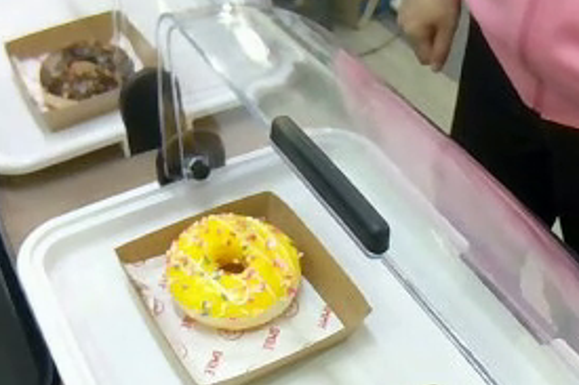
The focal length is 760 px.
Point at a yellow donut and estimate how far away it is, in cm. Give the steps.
Position in the image: (232, 266)
Edges: (167, 272), (300, 272)
Size in pixels = 300 - 167 = 133 px
Real size ≈ 9.1 cm
Distance = focal length · real size / size in pixels = 760 · 9.1 / 133 = 52.0 cm
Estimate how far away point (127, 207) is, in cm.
57.4
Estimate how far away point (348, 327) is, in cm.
51.7
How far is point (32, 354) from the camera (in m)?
0.498
